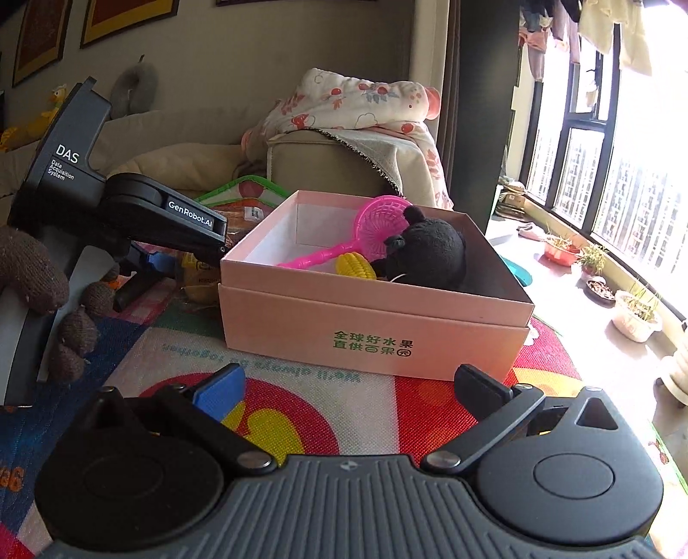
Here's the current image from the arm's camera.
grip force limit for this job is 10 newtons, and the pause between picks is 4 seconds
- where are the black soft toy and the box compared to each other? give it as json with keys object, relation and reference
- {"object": "black soft toy", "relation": "in", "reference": "box"}
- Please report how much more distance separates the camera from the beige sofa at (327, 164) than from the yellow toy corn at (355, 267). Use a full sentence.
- Subtracting the depth of the yellow toy corn at (355, 267) from that of the beige sofa at (327, 164) gives 18.3 cm.
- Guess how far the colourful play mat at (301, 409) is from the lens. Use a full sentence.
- In camera coordinates, the colourful play mat at (301, 409) has a depth of 17.8 cm.
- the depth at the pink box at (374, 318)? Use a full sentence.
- Measured from the camera, the pink box at (374, 318) is 18.6 cm away.
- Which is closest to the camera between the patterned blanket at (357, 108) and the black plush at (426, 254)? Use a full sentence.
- The patterned blanket at (357, 108) and the black plush at (426, 254) differ in depth, and the closer of them is the black plush.
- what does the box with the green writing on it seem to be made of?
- it looks like it's made of cardboard.
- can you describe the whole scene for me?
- it's a living space with a bright window on the right, where some potted plants sit and clothes hang above. in the middle, an open pink box holding a few toys sits on a colourful patterned surface. black gripper parts show along the bottom, and a hand-held gripper device is on the left.
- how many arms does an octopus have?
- eight arms
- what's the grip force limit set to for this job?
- 10 newtons
